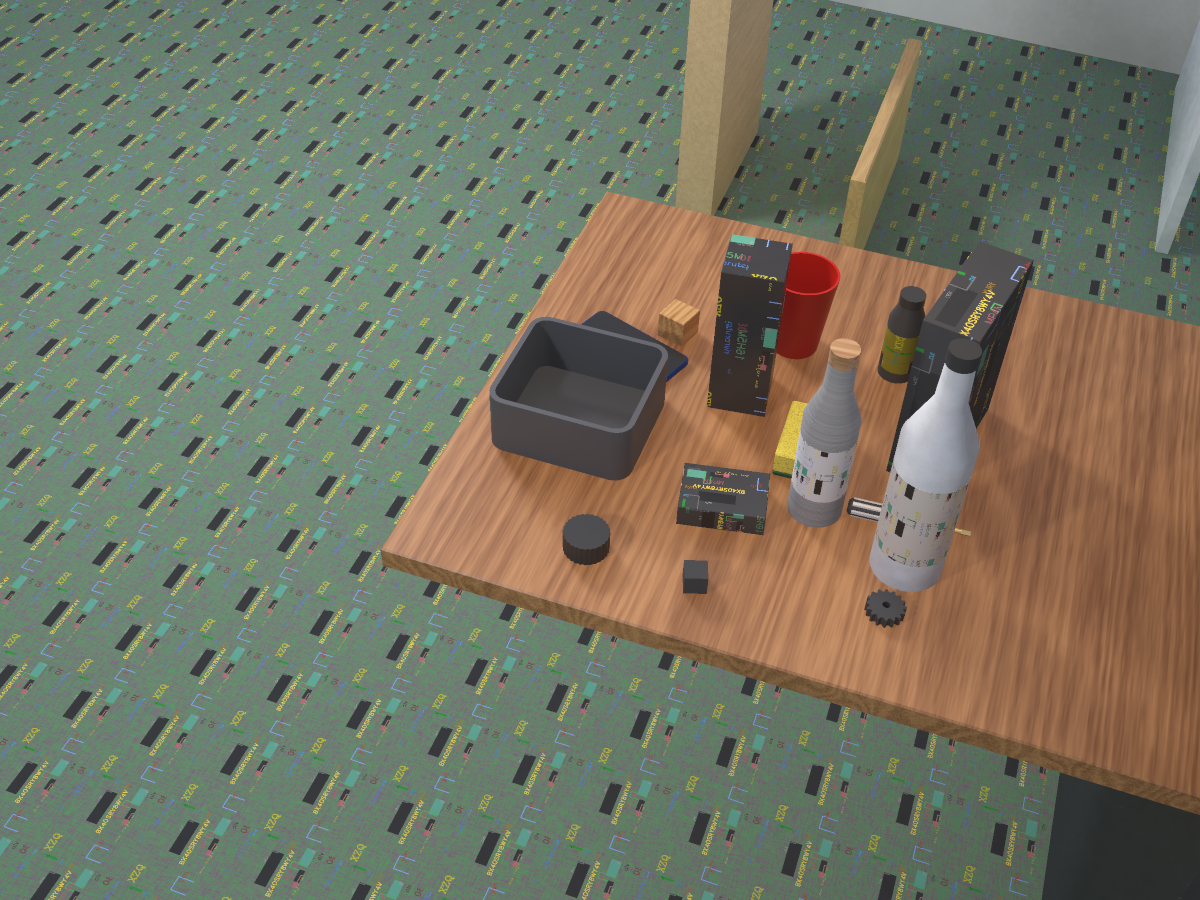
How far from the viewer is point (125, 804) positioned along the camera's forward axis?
225.3cm

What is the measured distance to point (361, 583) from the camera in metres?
2.59

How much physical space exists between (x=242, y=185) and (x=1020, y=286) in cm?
250.6

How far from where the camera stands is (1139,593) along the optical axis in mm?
1432

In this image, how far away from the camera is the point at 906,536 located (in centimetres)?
137.2

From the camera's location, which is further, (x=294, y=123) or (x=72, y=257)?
(x=294, y=123)

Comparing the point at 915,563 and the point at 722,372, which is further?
the point at 722,372

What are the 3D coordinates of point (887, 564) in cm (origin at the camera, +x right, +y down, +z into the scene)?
(29.7, 11.8, 141.4)

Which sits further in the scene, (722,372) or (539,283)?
(539,283)

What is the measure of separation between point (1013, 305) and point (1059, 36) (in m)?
2.96

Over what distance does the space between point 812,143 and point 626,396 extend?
2276 millimetres

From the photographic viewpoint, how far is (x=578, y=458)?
5.001ft

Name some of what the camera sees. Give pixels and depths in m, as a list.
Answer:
- bin (580, 390): 1.629 m
- cube (678, 322): 1.671 m

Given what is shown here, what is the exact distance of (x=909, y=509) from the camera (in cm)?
134.7

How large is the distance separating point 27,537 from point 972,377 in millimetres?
2031

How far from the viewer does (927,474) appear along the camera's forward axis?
130.7 cm

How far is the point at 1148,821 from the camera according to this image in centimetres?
158.9

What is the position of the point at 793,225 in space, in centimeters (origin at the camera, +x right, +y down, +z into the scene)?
(48.4, -56.2, 343.2)
